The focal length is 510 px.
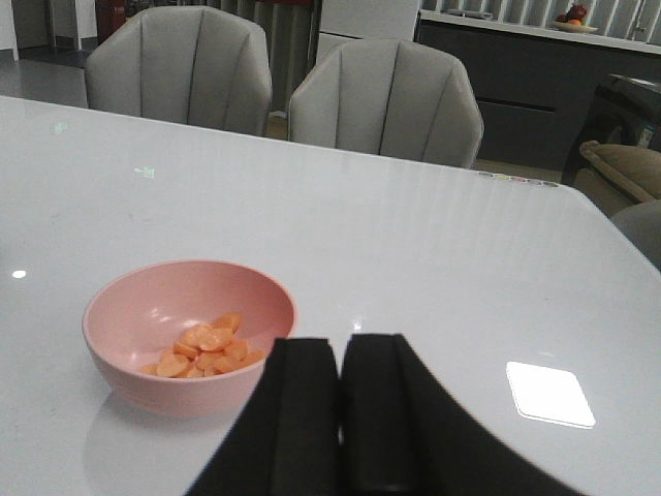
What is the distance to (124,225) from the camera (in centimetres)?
55.7

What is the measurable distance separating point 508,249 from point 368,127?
0.764m

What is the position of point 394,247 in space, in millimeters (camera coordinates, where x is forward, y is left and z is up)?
(594, -78, -13)

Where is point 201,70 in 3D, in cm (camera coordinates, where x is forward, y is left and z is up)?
(136.0, 33.4, 43.9)

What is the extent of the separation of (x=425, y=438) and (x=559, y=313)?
48.2 cm

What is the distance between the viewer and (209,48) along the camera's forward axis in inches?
52.93

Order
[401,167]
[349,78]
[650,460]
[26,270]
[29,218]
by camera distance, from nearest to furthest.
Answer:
1. [650,460]
2. [26,270]
3. [29,218]
4. [401,167]
5. [349,78]

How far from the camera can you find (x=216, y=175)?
72.6 centimetres

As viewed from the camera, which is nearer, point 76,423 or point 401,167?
point 76,423

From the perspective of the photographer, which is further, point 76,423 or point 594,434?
point 594,434

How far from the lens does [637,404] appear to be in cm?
40.4

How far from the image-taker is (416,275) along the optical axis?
0.541 metres

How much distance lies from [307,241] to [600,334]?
31.0cm

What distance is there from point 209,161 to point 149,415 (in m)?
0.498

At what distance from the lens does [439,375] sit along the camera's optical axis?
1.321ft

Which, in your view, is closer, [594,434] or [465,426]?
[465,426]

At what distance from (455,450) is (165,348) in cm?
32.8

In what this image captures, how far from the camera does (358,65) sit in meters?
1.285

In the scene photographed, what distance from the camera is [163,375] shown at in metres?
0.341

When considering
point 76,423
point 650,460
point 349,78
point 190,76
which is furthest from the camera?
point 190,76

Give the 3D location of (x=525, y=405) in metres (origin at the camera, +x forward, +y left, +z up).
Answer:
(0.386, -0.149, -0.128)

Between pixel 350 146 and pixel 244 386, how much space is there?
1082mm

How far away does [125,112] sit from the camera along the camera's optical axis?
4.416ft
